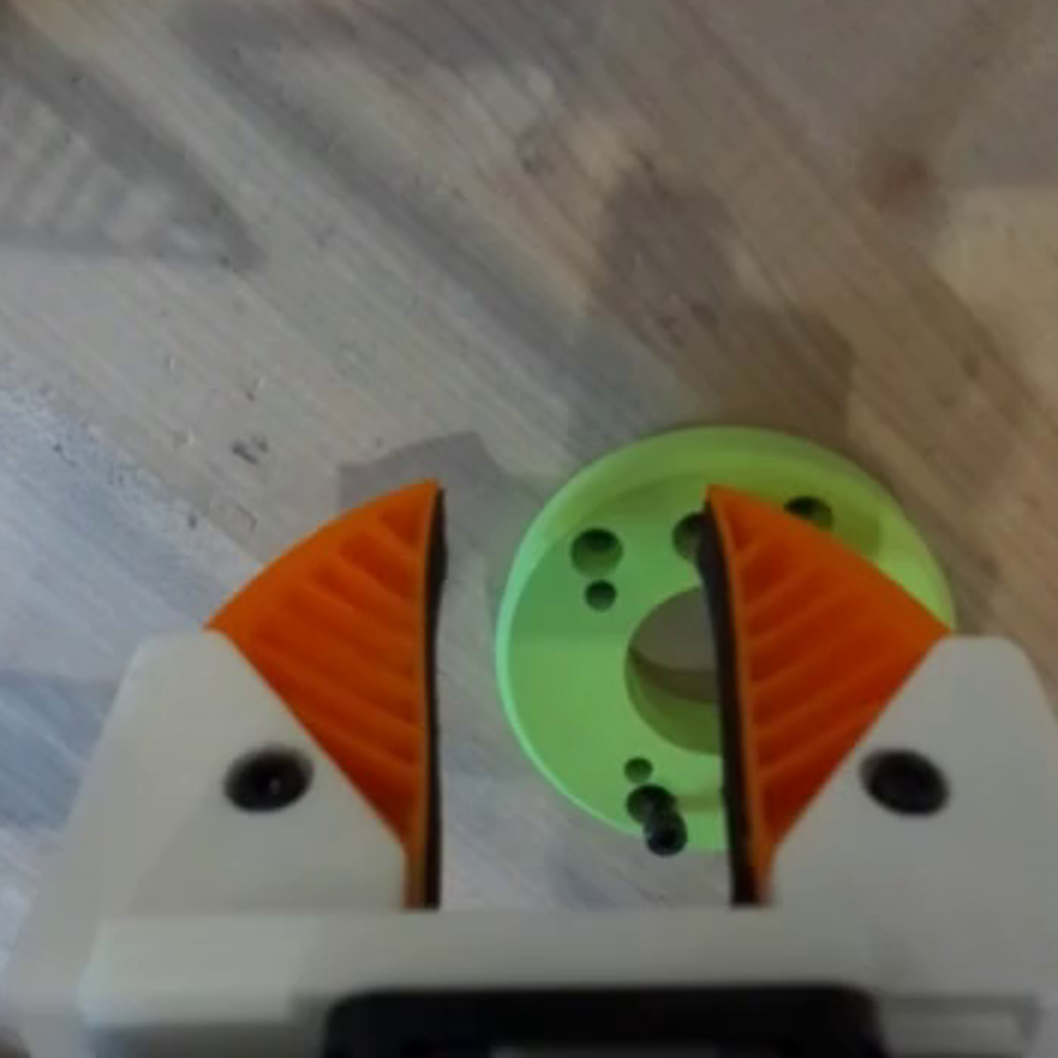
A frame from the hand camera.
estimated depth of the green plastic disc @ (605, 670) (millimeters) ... 211
